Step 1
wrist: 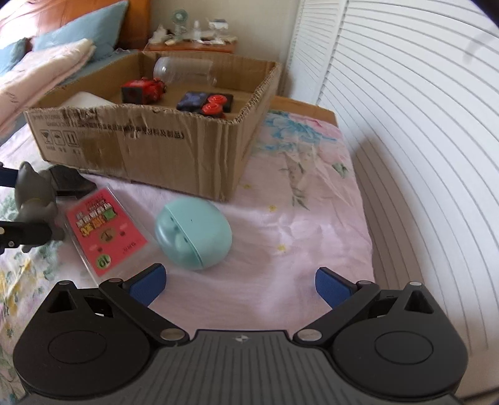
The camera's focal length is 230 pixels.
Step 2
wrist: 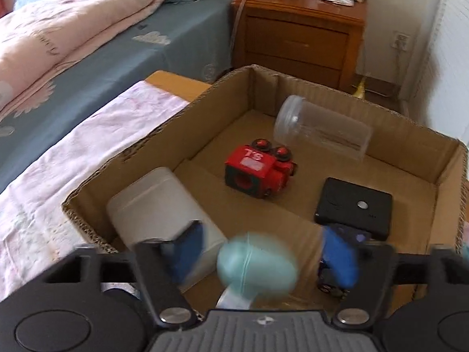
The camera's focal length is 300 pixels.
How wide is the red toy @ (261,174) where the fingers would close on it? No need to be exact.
2 in
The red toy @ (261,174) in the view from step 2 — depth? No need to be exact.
10 in
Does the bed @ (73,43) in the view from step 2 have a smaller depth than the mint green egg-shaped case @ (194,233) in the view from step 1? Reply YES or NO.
NO
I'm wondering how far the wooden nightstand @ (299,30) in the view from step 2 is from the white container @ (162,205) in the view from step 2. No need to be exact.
37 in
